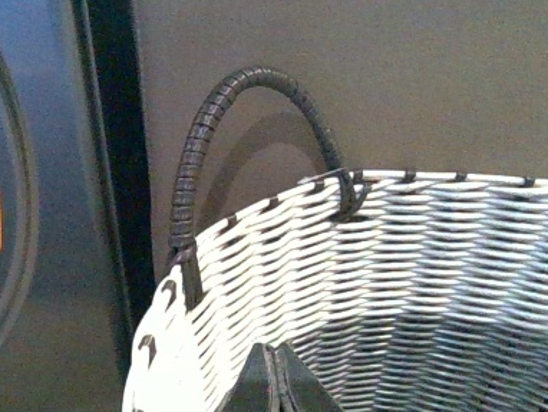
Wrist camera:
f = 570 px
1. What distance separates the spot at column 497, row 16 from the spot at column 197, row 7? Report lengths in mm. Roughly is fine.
~174 millimetres
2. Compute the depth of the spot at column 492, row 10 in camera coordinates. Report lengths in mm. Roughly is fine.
Its depth is about 348 millimetres.
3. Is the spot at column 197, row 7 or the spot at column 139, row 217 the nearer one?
The spot at column 197, row 7, I think.
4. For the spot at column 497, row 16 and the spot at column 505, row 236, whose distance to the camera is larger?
Looks like the spot at column 505, row 236.
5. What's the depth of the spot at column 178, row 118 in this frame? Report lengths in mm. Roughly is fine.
Somewhere near 368 millimetres.
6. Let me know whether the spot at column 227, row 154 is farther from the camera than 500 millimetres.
No
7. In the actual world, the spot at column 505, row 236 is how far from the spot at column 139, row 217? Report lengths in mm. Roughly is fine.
About 253 millimetres apart.
